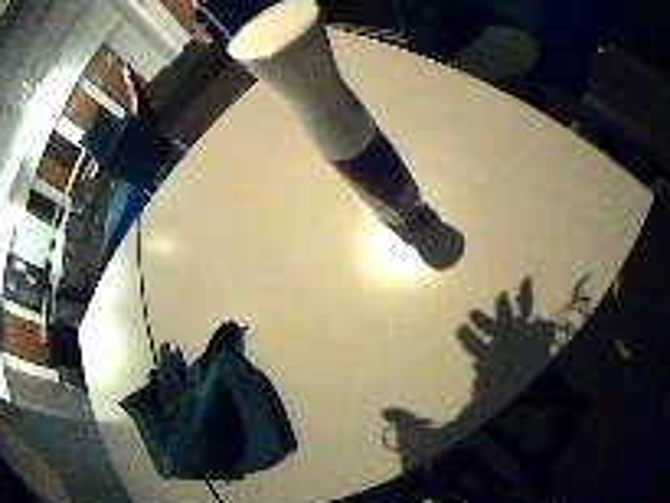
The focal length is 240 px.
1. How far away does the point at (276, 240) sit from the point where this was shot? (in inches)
Roughly 15.1 in
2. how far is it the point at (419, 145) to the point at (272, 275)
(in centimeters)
Roughly 28.7 cm
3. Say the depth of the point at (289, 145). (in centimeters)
Roughly 42.9 cm
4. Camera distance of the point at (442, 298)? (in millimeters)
Roughly 254 mm
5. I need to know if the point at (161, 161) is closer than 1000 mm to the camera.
No
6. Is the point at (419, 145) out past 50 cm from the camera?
No
